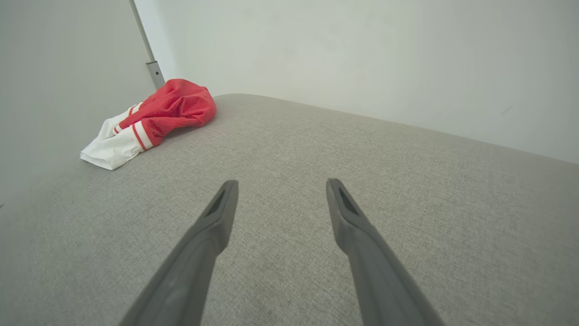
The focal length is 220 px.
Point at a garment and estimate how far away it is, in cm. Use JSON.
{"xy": [149, 120], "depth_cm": 30.9}
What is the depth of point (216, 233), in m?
0.08
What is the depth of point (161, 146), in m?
0.32
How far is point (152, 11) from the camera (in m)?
0.82
